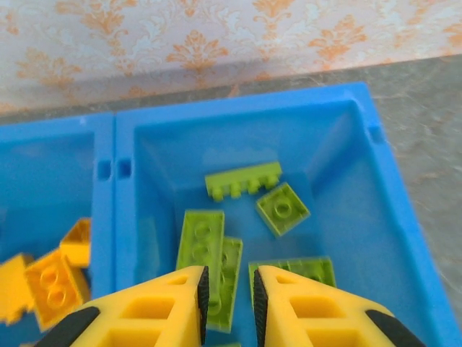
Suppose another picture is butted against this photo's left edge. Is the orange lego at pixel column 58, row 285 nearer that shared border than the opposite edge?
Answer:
yes
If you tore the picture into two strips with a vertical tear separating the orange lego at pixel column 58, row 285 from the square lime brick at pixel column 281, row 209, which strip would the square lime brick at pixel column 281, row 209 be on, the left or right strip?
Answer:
right
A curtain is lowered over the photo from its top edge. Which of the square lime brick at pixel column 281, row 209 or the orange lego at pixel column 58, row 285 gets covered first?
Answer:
the square lime brick
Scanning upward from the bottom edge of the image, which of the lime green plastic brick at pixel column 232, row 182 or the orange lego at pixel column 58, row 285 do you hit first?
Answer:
the orange lego
